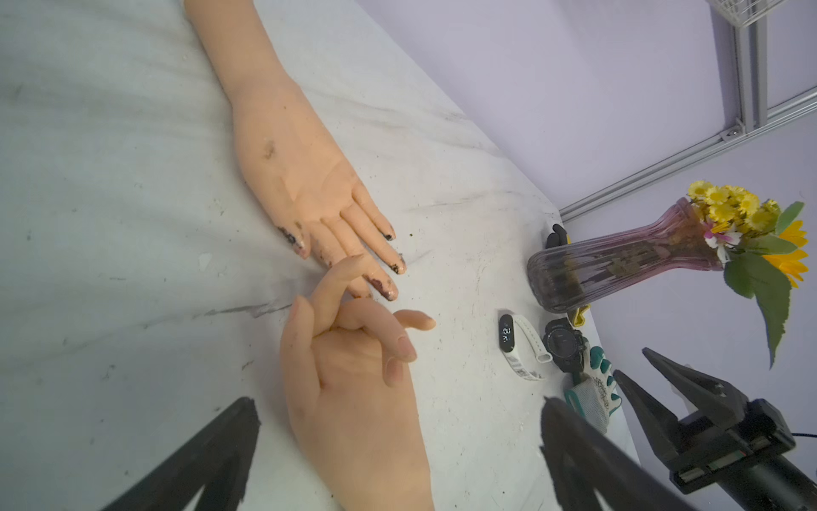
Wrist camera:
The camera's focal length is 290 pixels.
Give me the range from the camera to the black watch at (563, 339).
~41.7 cm
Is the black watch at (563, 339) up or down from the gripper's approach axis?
down
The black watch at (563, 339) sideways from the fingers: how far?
right 23.5 cm
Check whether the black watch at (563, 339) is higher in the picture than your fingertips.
yes
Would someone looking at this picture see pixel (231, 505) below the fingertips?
yes
